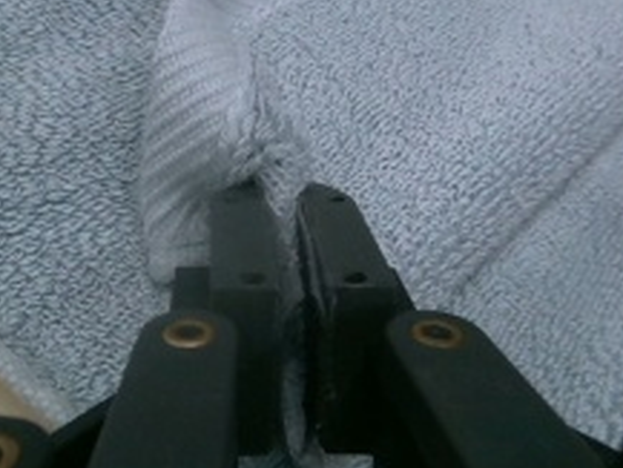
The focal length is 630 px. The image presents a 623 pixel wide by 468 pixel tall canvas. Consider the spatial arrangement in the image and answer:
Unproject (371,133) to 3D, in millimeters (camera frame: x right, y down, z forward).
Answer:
(13, -23, 143)

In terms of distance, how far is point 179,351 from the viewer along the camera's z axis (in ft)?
0.219

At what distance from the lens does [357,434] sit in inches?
3.27

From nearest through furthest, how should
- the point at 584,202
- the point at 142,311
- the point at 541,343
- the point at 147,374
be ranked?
the point at 147,374, the point at 142,311, the point at 541,343, the point at 584,202

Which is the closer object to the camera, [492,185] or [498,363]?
[498,363]

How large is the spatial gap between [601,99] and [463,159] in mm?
61

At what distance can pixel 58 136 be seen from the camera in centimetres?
10.9

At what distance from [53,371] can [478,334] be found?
0.059 meters

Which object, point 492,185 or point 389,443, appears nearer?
point 389,443

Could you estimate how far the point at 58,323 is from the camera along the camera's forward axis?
0.299 ft

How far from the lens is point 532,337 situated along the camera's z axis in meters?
0.130

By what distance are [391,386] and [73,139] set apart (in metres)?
0.074

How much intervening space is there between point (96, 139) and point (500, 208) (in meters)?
0.087

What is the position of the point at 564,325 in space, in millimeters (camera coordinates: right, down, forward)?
(50, 18, 136)

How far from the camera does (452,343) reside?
7.3 cm

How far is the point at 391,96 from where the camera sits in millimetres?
154

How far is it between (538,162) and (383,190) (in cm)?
4.7

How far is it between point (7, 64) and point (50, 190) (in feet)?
0.107

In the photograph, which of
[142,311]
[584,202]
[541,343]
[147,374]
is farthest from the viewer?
[584,202]

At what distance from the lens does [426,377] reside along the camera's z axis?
6.6 cm

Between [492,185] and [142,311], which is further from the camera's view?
[492,185]

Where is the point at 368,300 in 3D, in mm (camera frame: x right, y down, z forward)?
(7, 8, 79)

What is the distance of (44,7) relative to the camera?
0.415 feet
